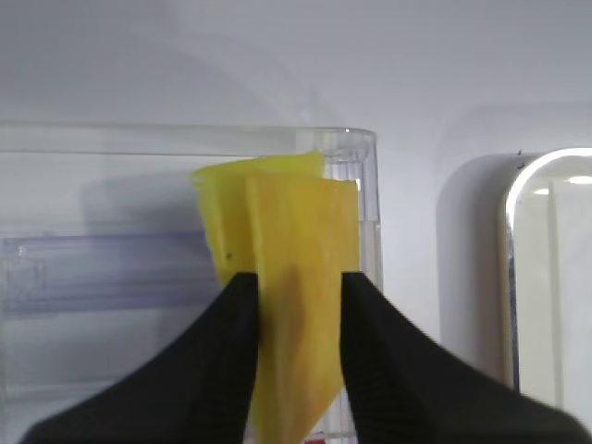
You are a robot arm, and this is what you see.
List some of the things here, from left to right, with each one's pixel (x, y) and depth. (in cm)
clear plastic container: [104, 260]; 20.9 cm
white tray: [547, 252]; 21.2 cm

